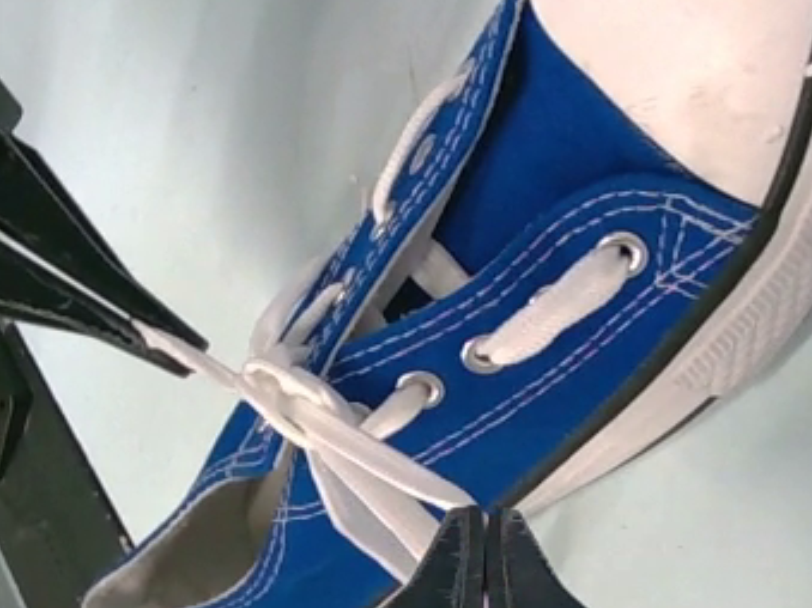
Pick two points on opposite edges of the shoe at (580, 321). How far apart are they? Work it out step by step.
True size ≈ 8.2 cm
Endpoints: (398, 139), (681, 422)
Size in pixels = √((681 − 398)² + (422 − 139)²) = 400 px
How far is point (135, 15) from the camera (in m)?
0.356
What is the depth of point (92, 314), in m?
0.243
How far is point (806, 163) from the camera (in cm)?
15.6
